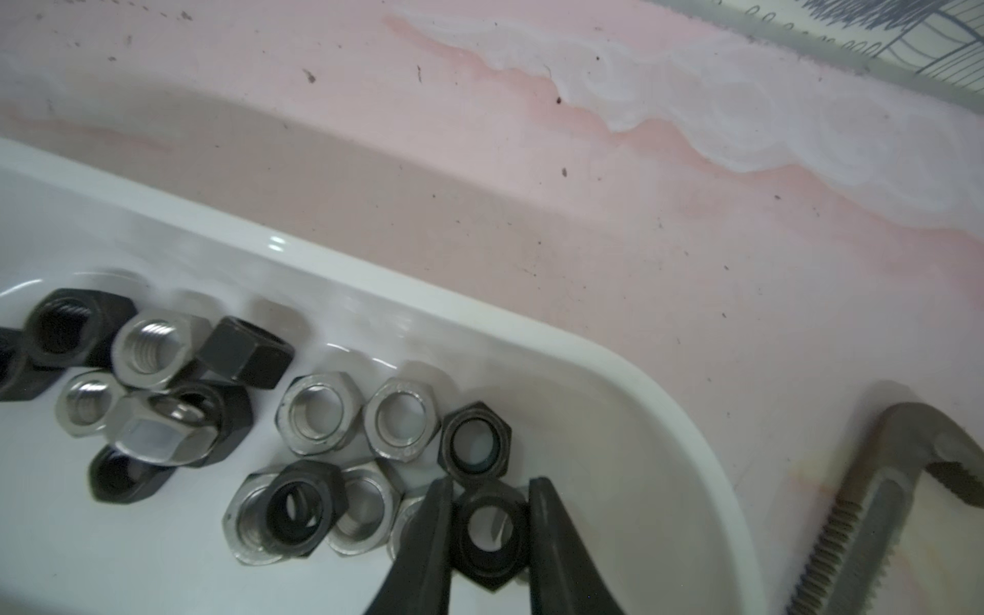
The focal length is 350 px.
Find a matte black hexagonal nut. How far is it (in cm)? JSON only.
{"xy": [466, 472], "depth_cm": 11.3}
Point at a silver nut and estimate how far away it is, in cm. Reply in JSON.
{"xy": [309, 441], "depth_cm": 11.5}
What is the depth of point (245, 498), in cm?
10.7
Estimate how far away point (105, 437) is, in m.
0.102
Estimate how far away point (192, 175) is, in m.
0.139
